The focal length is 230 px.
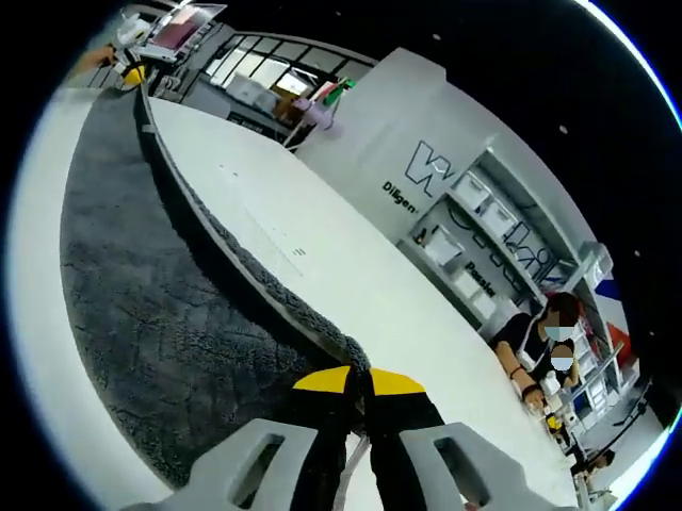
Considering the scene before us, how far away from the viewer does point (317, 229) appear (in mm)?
416

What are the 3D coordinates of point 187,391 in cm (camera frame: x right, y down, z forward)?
(-8.4, 6.4, 7.7)

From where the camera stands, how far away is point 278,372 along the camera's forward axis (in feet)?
0.41

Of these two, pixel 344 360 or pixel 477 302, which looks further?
pixel 477 302

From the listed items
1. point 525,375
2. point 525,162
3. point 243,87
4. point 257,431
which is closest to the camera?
point 257,431

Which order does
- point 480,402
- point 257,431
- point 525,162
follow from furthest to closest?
point 525,162 > point 480,402 > point 257,431

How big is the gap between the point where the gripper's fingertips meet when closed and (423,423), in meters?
0.07

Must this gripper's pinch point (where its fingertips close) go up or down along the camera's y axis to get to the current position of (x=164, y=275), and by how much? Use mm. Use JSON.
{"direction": "up", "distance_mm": 49}

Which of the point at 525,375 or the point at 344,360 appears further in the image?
the point at 525,375

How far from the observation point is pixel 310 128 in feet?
7.71

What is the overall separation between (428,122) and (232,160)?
2.49 m

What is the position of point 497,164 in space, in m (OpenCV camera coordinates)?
(1.279, -0.904, 1.570)

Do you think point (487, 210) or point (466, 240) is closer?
point (487, 210)

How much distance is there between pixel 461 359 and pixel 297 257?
1.340 feet

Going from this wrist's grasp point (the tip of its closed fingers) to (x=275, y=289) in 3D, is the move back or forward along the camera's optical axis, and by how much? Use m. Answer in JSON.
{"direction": "forward", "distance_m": 0.029}

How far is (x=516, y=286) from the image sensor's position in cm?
211.6

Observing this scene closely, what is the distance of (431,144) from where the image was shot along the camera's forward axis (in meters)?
2.18

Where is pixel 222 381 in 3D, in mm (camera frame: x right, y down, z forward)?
(-72, 63, 95)

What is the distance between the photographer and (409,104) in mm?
2084

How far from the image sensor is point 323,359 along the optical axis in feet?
0.48

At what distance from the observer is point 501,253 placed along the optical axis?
2.13 m

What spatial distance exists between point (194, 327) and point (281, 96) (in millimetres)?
3056

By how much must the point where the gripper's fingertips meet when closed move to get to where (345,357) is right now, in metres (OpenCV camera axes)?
(-0.017, 0.004, 0.009)

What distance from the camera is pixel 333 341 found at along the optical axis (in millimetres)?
142

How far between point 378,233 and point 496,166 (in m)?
1.67

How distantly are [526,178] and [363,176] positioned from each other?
1960mm

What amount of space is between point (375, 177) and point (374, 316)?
2.38 meters
